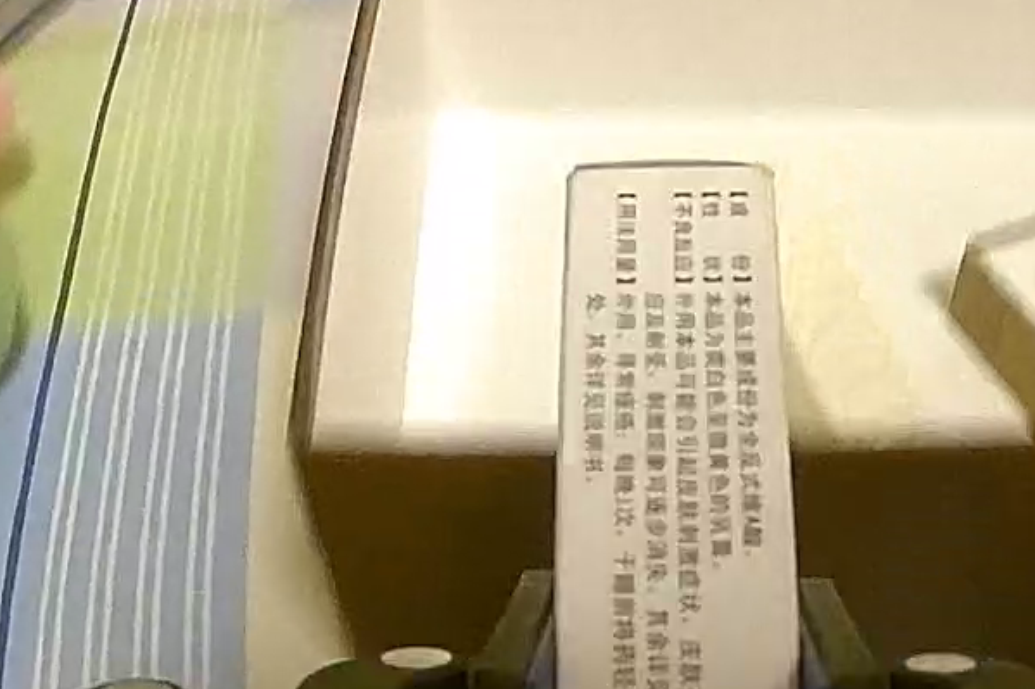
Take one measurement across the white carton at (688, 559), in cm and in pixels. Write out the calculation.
True size ~ 2.5 cm
Edge pixels: (555, 564), (795, 556)
Size in the image = sqrt((795 - 555)**2 + (564 - 556)**2) = 240 px
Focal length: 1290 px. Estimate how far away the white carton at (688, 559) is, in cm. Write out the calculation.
Distance from the camera = focal length * true size / size in the image = 1290 * 2.5 / 240 = 13.4 cm
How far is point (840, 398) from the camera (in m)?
0.34
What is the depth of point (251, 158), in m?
0.46
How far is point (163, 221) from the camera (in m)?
0.43
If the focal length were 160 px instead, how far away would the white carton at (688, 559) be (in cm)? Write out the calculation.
Distance from the camera = focal length * true size / size in the image = 160 * 2.5 / 240 = 1.7 cm
